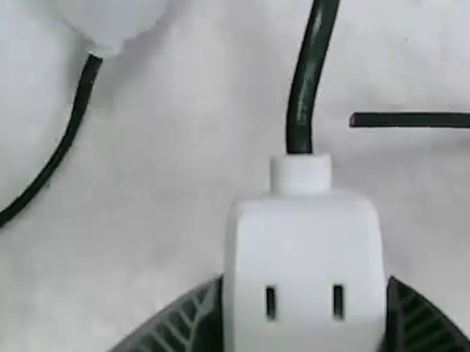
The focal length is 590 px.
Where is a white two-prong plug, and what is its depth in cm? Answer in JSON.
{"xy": [304, 273], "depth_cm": 11.3}
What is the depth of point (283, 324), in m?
0.112
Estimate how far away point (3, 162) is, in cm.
18.9
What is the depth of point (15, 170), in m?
0.189
